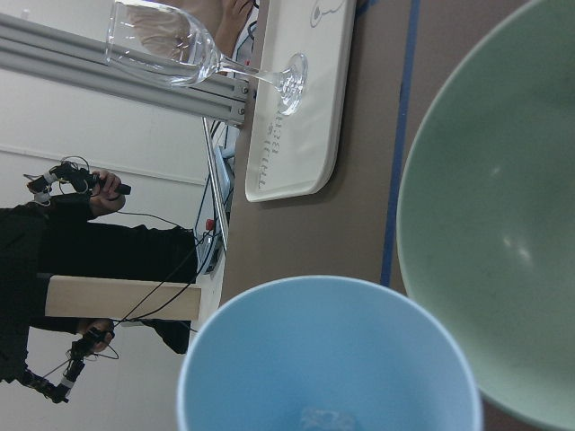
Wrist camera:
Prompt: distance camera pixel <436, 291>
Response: 176 mm

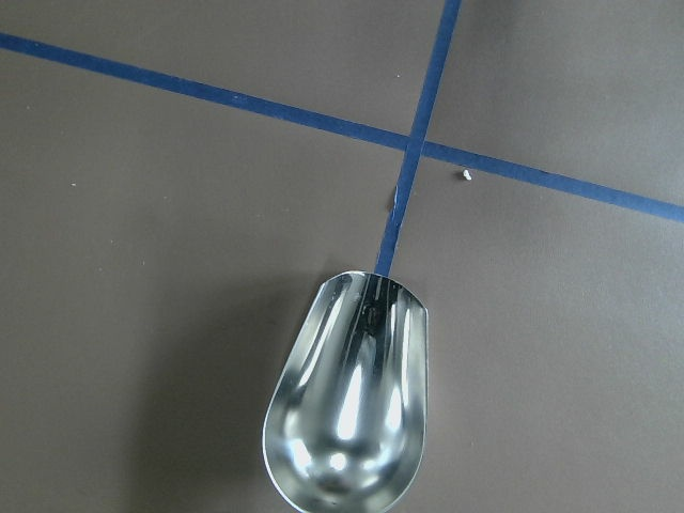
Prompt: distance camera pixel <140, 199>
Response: 332 mm

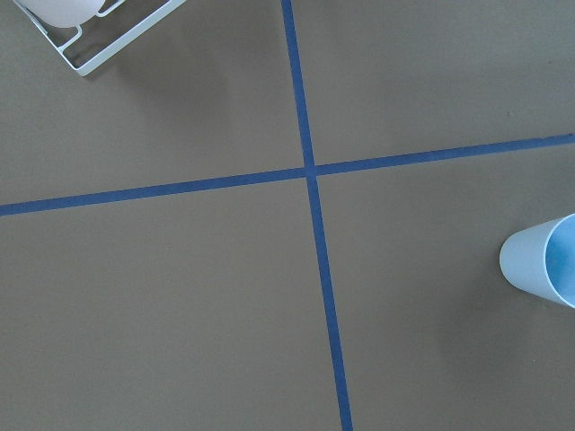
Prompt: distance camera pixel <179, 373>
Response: 383 mm

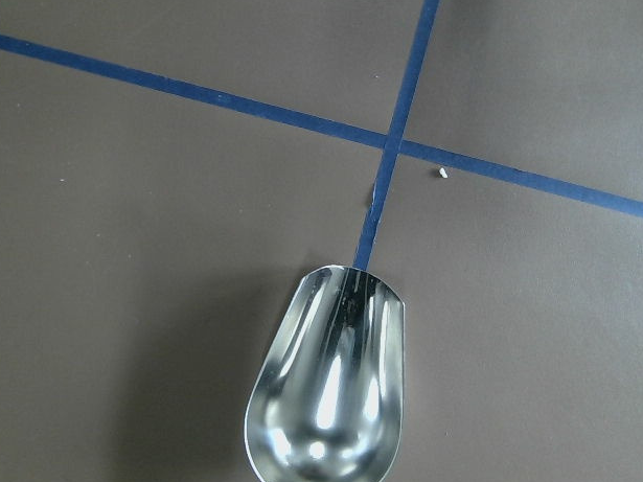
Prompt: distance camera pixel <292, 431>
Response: 313 mm

